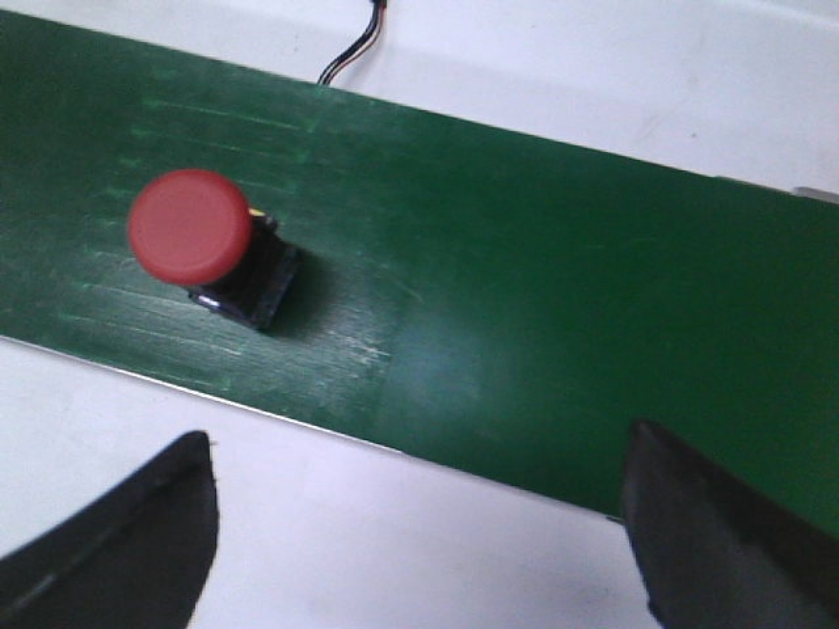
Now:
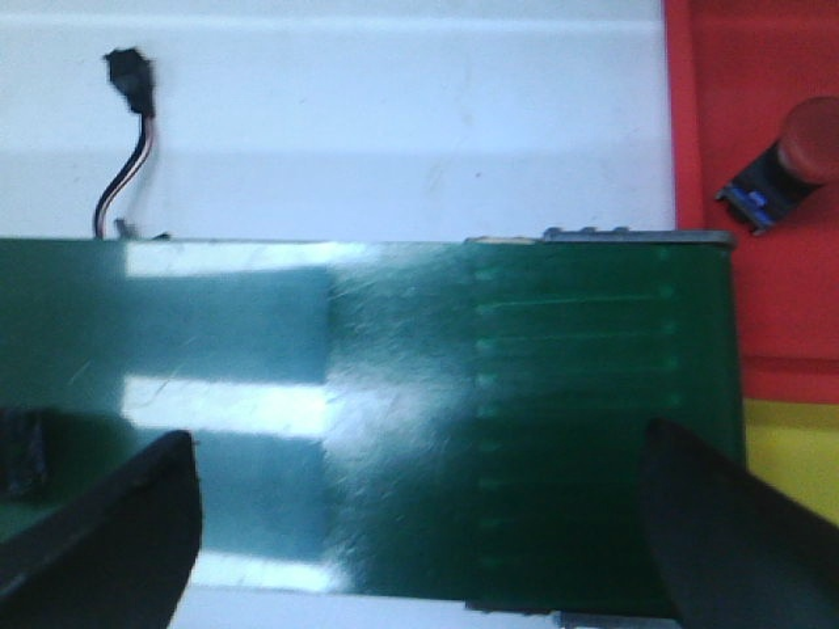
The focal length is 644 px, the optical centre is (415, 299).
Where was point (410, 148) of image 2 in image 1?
[631, 96]
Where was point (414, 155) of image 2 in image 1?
[634, 103]
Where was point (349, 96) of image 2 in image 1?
[579, 33]
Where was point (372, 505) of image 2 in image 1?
[580, 404]
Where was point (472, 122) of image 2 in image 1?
[697, 86]
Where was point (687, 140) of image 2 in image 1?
out of view
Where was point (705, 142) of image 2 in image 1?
out of view
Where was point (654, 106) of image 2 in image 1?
out of view
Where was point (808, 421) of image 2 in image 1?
out of view
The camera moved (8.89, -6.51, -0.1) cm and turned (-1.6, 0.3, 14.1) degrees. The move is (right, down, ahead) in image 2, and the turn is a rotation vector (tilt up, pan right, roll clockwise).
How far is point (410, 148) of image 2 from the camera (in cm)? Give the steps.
Same point in image 1: (631, 96)
Lens distortion: small
Corrected for the turn = (631, 96) rotated by (1.6, -0.3, -14.1) degrees = (571, 30)
Shift in x = 571 - 410 = 161 px
Pixels from centre = 571 - 415 = 156 px
Depth = (focal length * move right - pixels from centre * move ahead) / shift = (644 * 8.89 - 156 * (-0.1)) / 161 = (5725.16 - (-15.6)) / 161 = 5740.76 / 161 = 35.7 cm
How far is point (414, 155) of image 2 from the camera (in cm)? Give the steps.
Same point in image 1: (634, 103)
Lens distortion: small
Corrected for the turn = (634, 103) rotated by (1.6, -0.3, -14.1) degrees = (575, 36)
Shift in x = 575 - 414 = 161 px
Pixels from centre = 575 - 415 = 160 px
Depth = (focal length * move right - pixels from centre * move ahead) / shift = (644 * 8.89 - 160 * (-0.1)) / 161 = (5725.16 - (-16)) / 161 = 5741.16 / 161 = 35.7 cm
